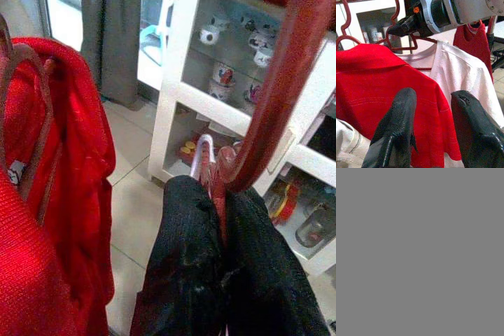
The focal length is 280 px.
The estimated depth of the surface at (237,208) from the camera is 7cm.
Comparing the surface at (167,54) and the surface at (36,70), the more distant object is the surface at (167,54).
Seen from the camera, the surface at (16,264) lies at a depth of 12cm.
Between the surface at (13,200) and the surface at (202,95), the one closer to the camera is the surface at (13,200).
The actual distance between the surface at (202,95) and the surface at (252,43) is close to 20cm.
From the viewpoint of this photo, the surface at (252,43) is 70cm away.
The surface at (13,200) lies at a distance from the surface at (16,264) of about 3cm.
